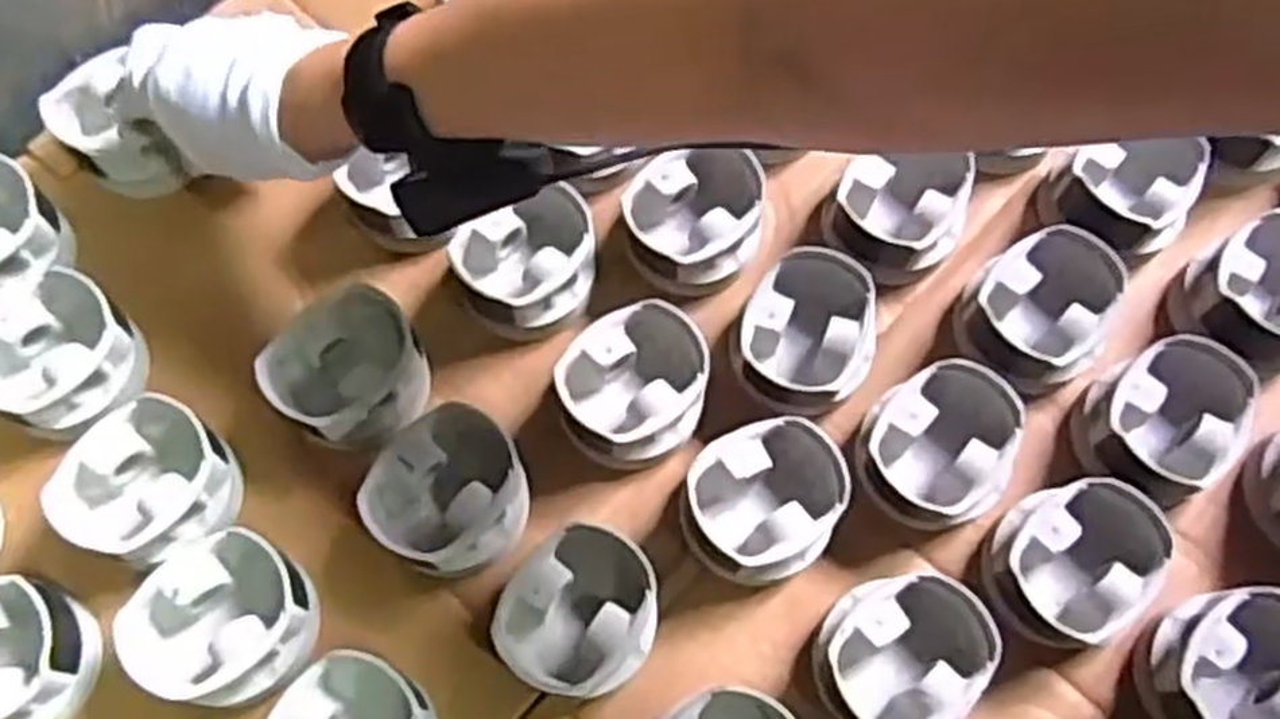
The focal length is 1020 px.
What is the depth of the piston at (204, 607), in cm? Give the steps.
Endpoints: (112, 623), (320, 623)
Actual span ~ 9.8 cm
Apparent span = 320 - 112 = 208 px
Distance = focal length * actual span / apparent span = 1020 * 9.8 / 208 = 48.1 cm
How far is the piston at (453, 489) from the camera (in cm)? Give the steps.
Endpoints: (504, 431), (386, 549)
Actual span ~ 8.2 cm
Apparent span = sqrt((504 - 386)**2 + (549 - 431)**2) = 167 px
Distance = focal length * actual span / apparent span = 1020 * 8.2 / 167 = 50.1 cm
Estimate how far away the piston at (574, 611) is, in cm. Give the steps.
Endpoints: (574, 523), (574, 698)
Actual span ~ 8.2 cm
Apparent span = 698 - 523 = 175 px
Distance = focal length * actual span / apparent span = 1020 * 8.2 / 175 = 47.8 cm
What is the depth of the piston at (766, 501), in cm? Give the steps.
Endpoints: (682, 498), (850, 498)
Actual span ~ 8.4 cm
Apparent span = 850 - 682 = 168 px
Distance = focal length * actual span / apparent span = 1020 * 8.4 / 168 = 51.0 cm
